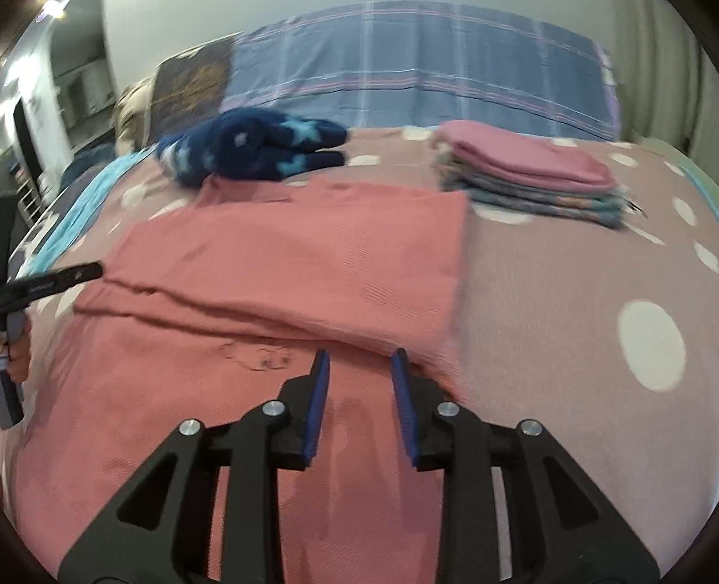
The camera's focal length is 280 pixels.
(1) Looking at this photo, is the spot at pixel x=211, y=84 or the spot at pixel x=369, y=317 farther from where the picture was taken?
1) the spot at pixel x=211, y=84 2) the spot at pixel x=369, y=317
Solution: 1) the spot at pixel x=211, y=84
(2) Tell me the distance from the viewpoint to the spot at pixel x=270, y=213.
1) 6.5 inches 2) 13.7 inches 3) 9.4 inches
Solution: 3) 9.4 inches
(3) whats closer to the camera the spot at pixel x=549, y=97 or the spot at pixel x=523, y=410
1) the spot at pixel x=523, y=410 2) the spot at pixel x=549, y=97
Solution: 1) the spot at pixel x=523, y=410
